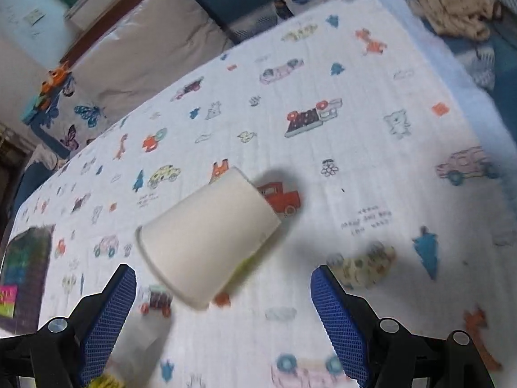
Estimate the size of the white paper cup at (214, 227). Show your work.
True size ≈ 8.0 cm
Edge pixels: (159, 280), (256, 189)
Apparent size = sqrt((256 - 159)^2 + (280 - 189)^2) = 133 px
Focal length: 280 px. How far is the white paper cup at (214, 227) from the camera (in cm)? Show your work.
Depth = focal length * true size / apparent size = 280 * 8.0 / 133 = 16.8 cm
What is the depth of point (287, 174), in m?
0.218
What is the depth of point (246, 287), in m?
0.192
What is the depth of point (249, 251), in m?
0.168
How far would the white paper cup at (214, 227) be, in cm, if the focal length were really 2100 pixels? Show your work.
Depth = focal length * true size / apparent size = 2100 * 8.0 / 133 = 126.3 cm
